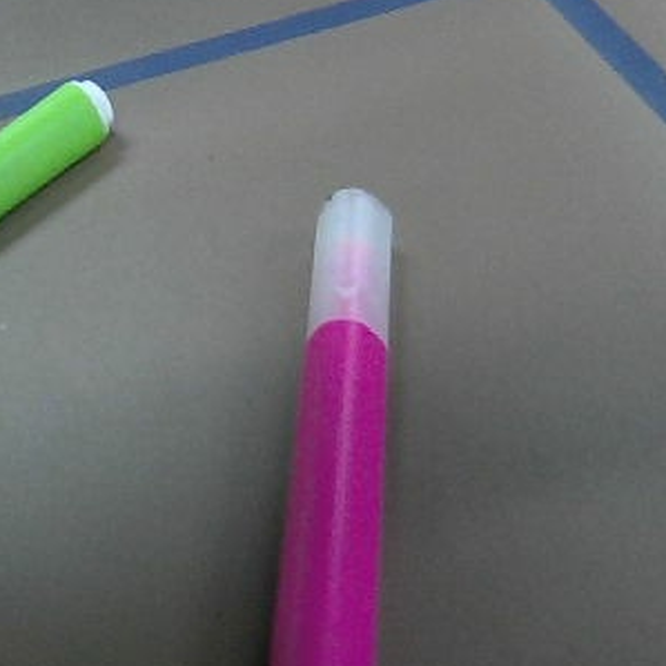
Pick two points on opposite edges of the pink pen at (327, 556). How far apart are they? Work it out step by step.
Physical span ≈ 1.6 cm
Edges: (281, 553), (379, 560)
Span in the image = √((379 − 281)² + (560 − 553)²) = 98 px
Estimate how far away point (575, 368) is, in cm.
19.5
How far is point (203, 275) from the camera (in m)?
0.222
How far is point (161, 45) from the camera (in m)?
0.276
